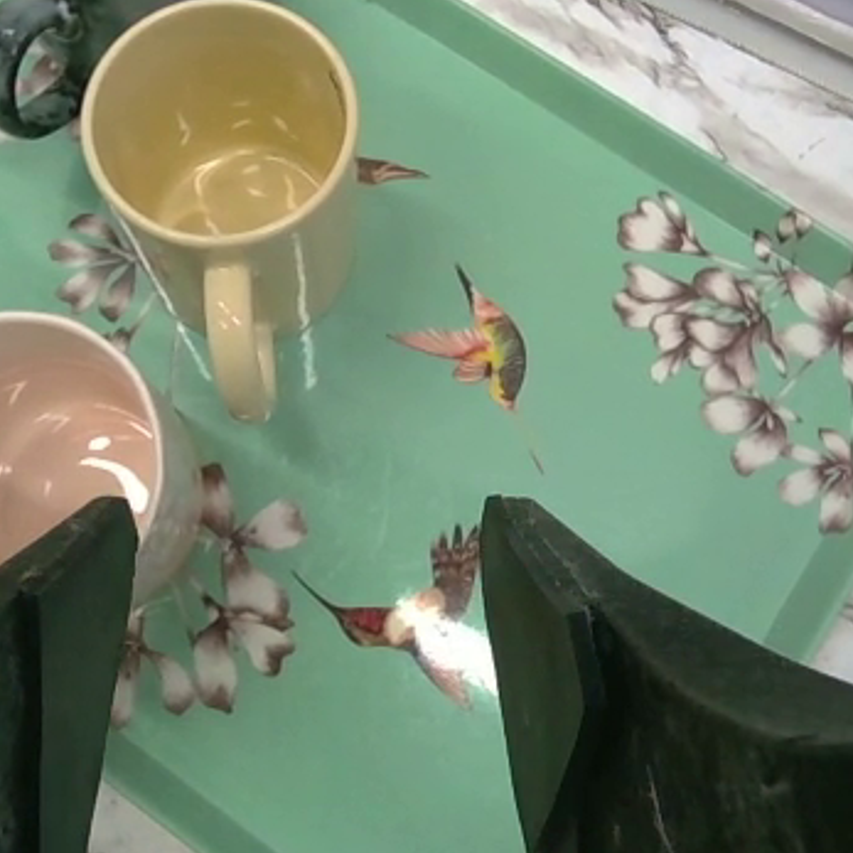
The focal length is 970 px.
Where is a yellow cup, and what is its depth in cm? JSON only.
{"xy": [217, 121], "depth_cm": 34.6}
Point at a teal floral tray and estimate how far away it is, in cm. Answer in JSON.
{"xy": [716, 392], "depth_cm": 36.0}
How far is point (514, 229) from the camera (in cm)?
37.4
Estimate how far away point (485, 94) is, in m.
0.39
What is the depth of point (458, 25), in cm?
38.7
